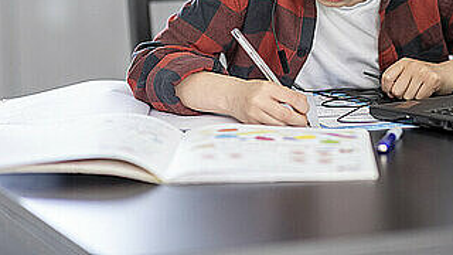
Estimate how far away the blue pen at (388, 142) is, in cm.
219.7
